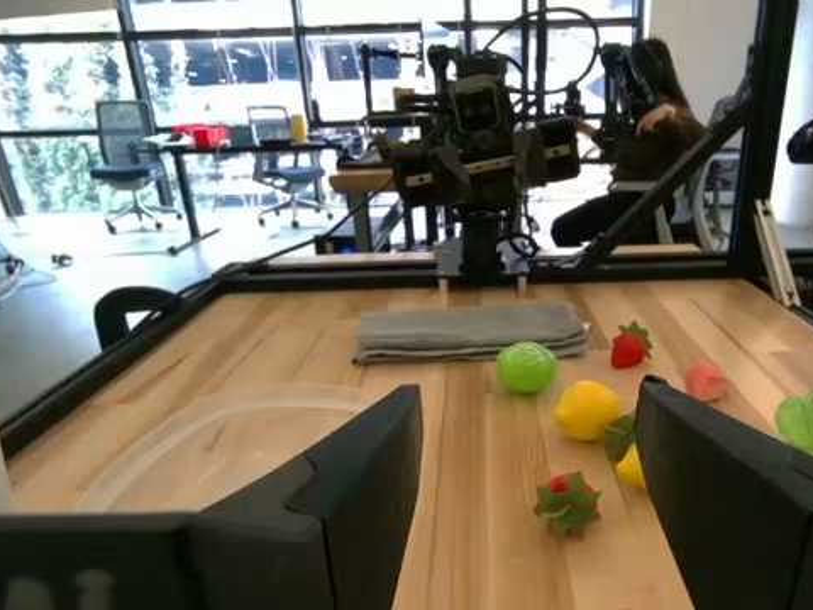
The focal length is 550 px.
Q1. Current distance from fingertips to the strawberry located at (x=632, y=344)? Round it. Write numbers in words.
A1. forty-three centimetres

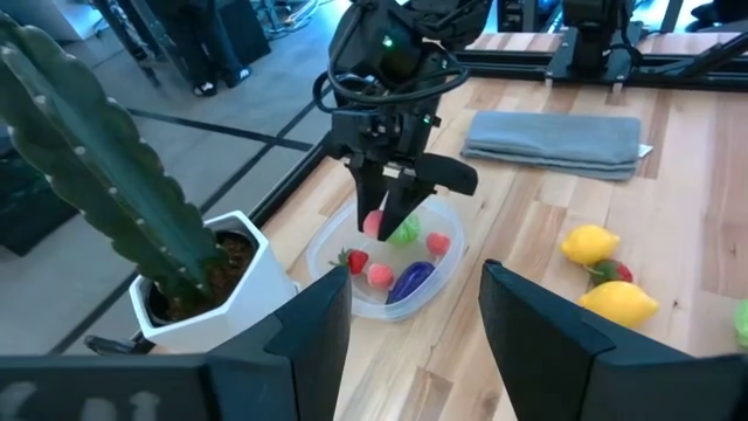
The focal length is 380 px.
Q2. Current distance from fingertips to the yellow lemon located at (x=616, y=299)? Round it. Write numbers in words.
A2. thirty-three centimetres

